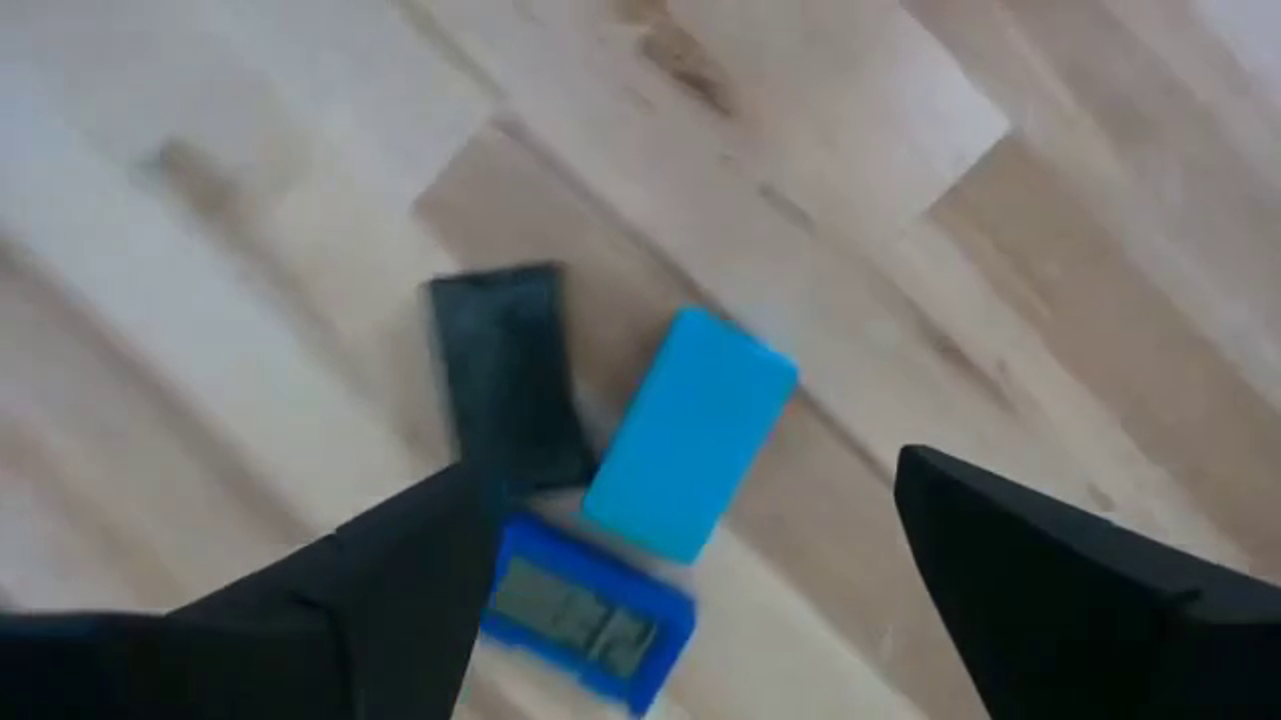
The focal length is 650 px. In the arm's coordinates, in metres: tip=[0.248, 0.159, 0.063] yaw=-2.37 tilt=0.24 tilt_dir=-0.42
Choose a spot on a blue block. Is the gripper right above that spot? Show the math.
Blue block: at (709, 401)
Spot straight below the gripper: (716, 400)
Error right in the picture ~ -0.001 m
Error up in the picture ~ 0.000 m
Picture right, in the arm's axes = (cos(yaw), sin(yaw)) = (cos(-2.37), sin(-2.37)) = (-0.717, -0.697)
Picture up, in the arm's axes = (-sin(yaw), cos(yaw)) = (0.697, -0.717)
Move = error right * picture right + error up * picture up = -0.001 * (-0.717, -0.697) + 0.000 * (0.697, -0.717) = (0.001, 0.001) m
Target = tip + move = (0.248, 0.159) + (0.001, 0.001) = (0.249, 0.160) m
Distance to move = sqrt(0.001**2 + 0.001**2) = 0.001 m
Lined up (within 0.02 m)? 0.001 < 0.02, so yes
